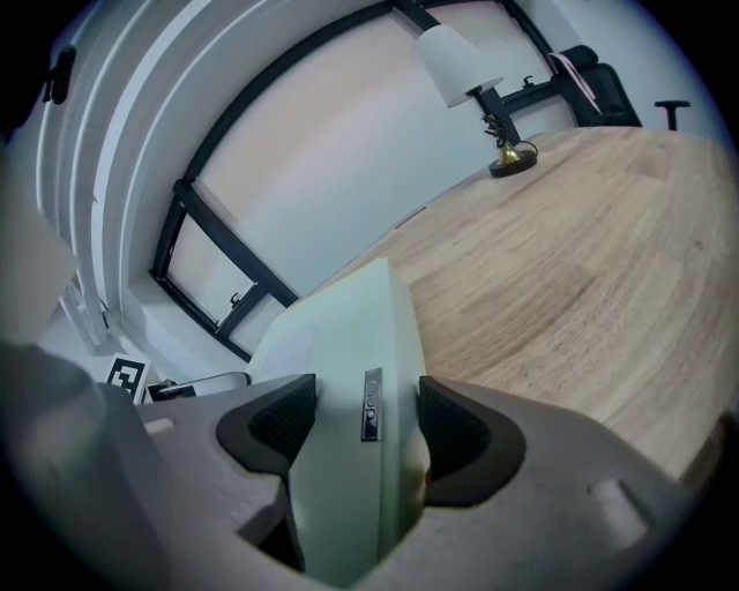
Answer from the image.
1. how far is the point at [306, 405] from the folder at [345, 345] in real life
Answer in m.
roughly 0.047 metres
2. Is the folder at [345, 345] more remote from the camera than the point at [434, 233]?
no
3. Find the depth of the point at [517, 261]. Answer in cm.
roughly 15.6 centimetres
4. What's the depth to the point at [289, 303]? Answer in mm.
roughly 1034 millimetres
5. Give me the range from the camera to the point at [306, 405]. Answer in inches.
roughly 3.3 inches
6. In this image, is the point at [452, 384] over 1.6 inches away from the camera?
yes
